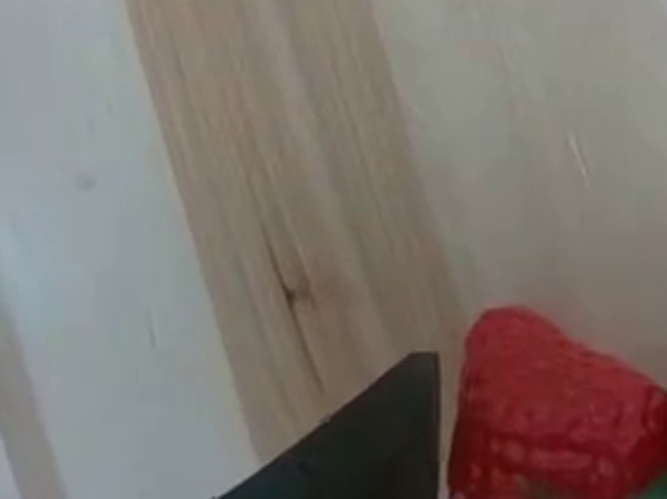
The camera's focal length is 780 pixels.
Prompt: Estimate depth: point column 151, row 304.
Response: 0.135m

Prompt: Quick one: depth of the strawberry at column 541, row 426?
Response: 0.094m

Prompt: Which one is more distant from the lens: point column 266, row 404 or point column 572, row 94?
Response: point column 266, row 404

Prompt: For this image, is point column 135, row 153 less than 0.3m away from the camera?
Response: yes

Prompt: For this image, determine the depth of point column 77, row 194.
Response: 0.137m

Prompt: Measure how far point column 135, row 153 and the strawberry at column 541, row 426 are from each other.
Response: 0.078m

Prompt: Can you tell if point column 261, row 1 is more than 0.06m away from the camera?
Response: yes

